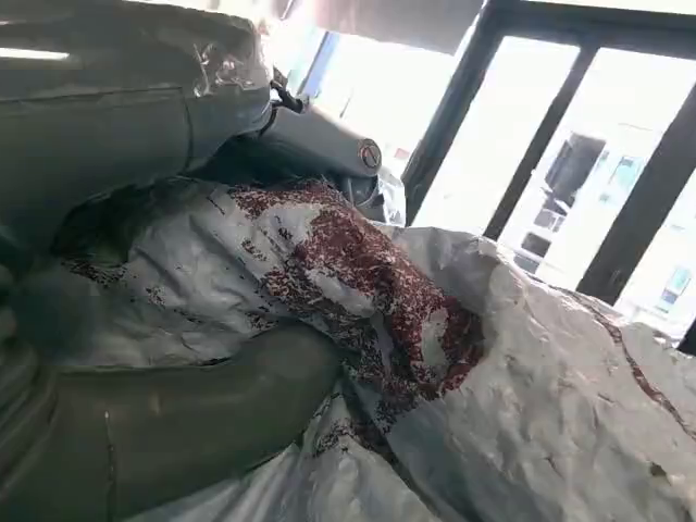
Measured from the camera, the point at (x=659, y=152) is 148.0 cm away.
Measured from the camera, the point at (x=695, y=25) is 147.5 cm away.
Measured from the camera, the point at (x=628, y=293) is 151.1 cm away.
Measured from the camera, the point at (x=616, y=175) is 157.1 cm away.
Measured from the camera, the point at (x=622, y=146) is 157.1 cm away.
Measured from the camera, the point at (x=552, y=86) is 172.6 cm away.
